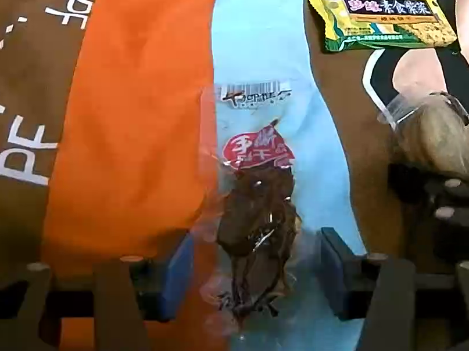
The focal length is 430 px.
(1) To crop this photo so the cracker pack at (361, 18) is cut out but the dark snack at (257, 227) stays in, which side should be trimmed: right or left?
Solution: right
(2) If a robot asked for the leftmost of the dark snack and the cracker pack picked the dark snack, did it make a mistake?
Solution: no
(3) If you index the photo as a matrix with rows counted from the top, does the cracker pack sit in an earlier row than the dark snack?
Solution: yes
